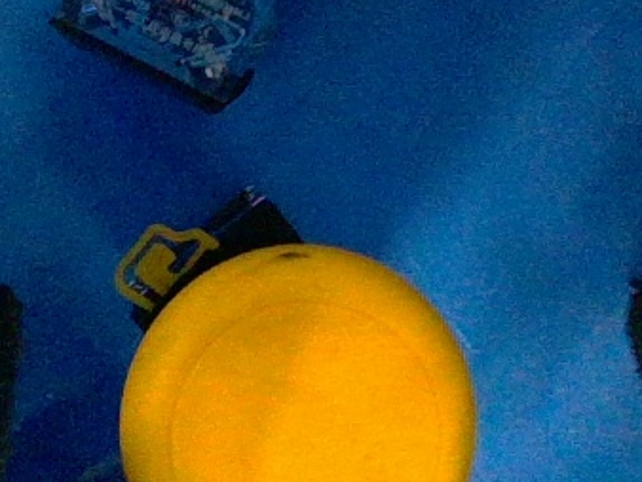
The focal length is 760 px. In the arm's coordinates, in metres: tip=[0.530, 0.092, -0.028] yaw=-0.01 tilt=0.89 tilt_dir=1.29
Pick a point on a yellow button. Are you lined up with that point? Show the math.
Yellow button: pixel (299, 414)
Where the gripper would land, going straight down: (308, 299)
Offset right in the image ≈ -0.010 m
Offset up in the image ≈ -0.014 m
Image right, in the arm's axes = (cos(yaw), sin(yaw)) = (cos(-0.01), sin(-0.01)) = (1.000, -0.010)
Image up, in the arm's axes = (-sin(yaw), cos(yaw)) = (0.010, 1.000)
Move = offset right × image right + offset up × image up = -0.010 × (1.000, -0.010) + (-0.014) × (0.010, 1.000) = (-0.010, -0.014) m
Target = tip + move = (0.530, 0.092) + (-0.010, -0.014) = (0.520, 0.078) m
Distance to move = √((-0.010)² + (-0.014)²) = 0.017 m
Lined up (within 0.02 m)? 0.017 < 0.02, so yes
